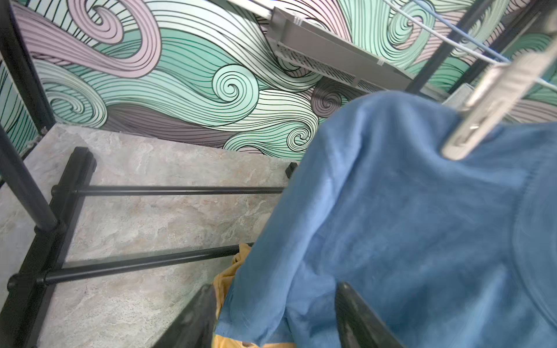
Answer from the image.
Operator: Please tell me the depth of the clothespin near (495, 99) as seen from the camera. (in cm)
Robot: 11.3
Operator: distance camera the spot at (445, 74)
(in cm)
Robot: 68.7
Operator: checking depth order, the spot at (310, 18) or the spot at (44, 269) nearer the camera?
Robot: spot at (44, 269)
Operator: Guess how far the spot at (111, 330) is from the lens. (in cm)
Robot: 29.1
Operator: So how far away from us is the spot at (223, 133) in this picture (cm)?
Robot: 66.4
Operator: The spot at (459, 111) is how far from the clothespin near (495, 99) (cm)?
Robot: 1.6
